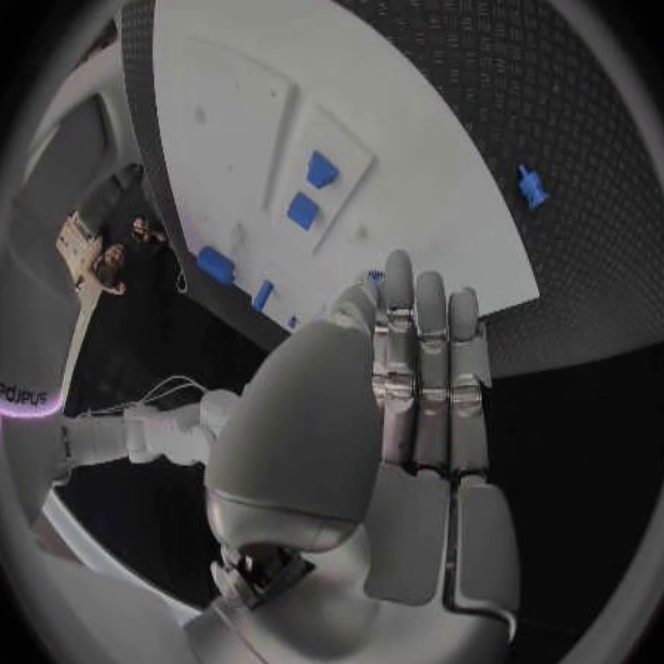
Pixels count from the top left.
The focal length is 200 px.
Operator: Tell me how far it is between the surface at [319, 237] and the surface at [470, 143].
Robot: The 3D distance between the surface at [319, 237] and the surface at [470, 143] comes to 5.9 in.
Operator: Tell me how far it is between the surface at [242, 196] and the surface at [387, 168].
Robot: The 3D distance between the surface at [242, 196] and the surface at [387, 168] comes to 5.9 in.
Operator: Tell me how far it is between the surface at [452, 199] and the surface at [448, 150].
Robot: The 3D distance between the surface at [452, 199] and the surface at [448, 150] comes to 1.2 in.
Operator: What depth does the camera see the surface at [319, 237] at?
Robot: In this image, the depth of the surface at [319, 237] is roughly 7.8 in.
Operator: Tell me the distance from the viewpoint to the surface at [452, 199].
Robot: The distance between the camera and the surface at [452, 199] comes out to 4.7 in.
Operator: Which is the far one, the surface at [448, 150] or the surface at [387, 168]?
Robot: Ranking the surface at [448, 150] and the surface at [387, 168] by depth, the farther comes out as the surface at [387, 168].
